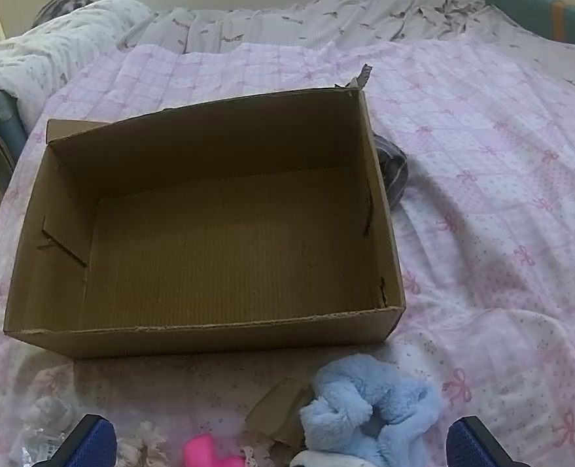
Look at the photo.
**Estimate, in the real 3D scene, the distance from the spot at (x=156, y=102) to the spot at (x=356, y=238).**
60.5 cm

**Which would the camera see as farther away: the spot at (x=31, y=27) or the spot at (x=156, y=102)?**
The spot at (x=31, y=27)

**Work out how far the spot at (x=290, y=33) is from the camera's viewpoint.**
105.9 cm

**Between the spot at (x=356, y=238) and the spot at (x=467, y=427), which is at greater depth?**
The spot at (x=356, y=238)

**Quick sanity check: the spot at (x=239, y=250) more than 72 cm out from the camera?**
Nope

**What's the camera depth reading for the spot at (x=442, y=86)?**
68.5 cm

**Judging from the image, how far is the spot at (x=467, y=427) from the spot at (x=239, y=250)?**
28.7 cm

